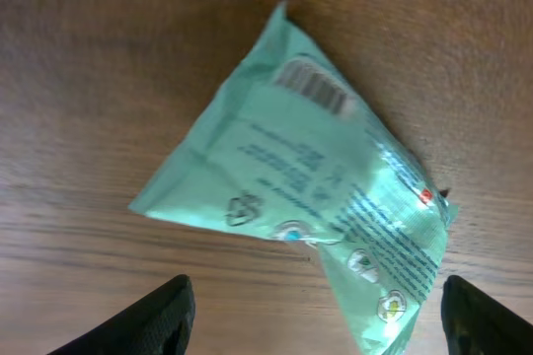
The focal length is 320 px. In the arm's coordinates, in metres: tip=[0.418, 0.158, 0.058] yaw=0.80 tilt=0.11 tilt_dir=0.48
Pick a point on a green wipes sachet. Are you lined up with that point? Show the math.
Green wipes sachet: pixel (288, 169)
Where the gripper would land: (299, 189)
Offset right in the picture ≈ -0.005 m
Offset up in the picture ≈ 0.029 m
Picture right, in the arm's axes = (cos(yaw), sin(yaw)) = (cos(0.80), sin(0.80)) = (0.697, 0.717)
Picture up, in the arm's axes = (-sin(yaw), cos(yaw)) = (-0.717, 0.697)
Move = offset right · picture right + offset up · picture up = -0.005 · (0.697, 0.717) + 0.029 · (-0.717, 0.697) = (-0.024, 0.017) m
New position = tip + move = (0.418, 0.158) + (-0.024, 0.017) = (0.394, 0.175) m
Length of the move = √((-0.024)² + 0.017²) = 0.029 m
Lined up (within 0.02 m)? 0.029 ≥ 0.02, so no
